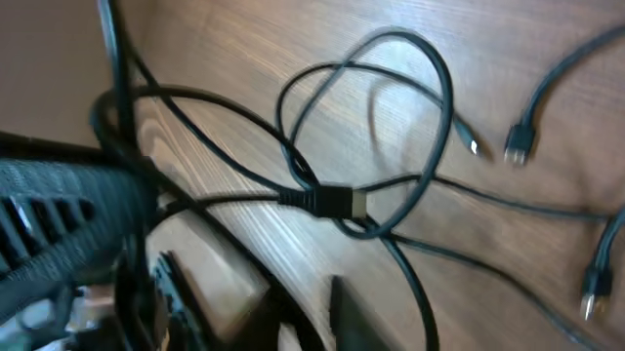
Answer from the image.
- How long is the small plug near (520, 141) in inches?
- 1.1 in
